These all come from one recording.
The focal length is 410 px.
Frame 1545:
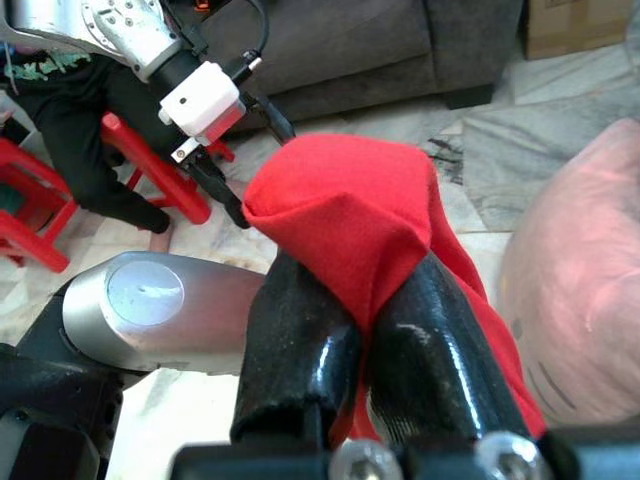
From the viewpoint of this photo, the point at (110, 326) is 259 mm away.
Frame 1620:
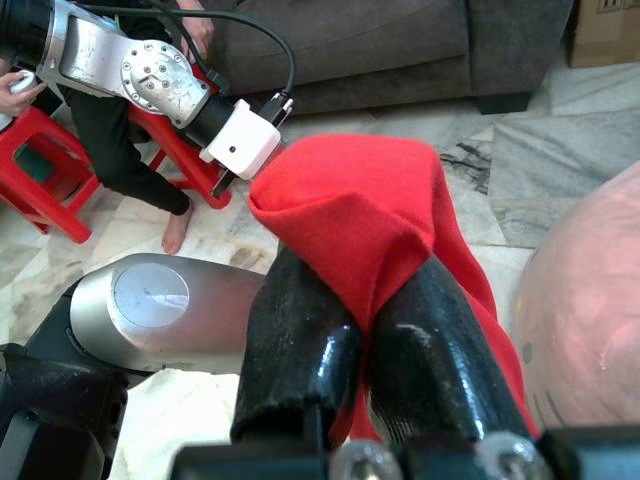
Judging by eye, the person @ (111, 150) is 1046 mm from the camera.
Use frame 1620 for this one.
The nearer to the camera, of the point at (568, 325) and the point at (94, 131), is the point at (568, 325).
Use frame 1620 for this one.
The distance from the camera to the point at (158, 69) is 312 mm.
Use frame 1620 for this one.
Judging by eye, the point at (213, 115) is 324 mm from the camera.
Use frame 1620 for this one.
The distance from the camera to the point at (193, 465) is 54 mm.
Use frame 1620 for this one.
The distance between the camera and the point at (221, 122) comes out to 324 mm.
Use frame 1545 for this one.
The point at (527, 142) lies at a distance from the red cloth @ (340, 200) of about 1167 mm.
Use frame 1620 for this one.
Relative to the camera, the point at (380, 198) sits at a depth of 62 mm.
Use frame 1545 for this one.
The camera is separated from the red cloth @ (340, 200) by 56 mm.
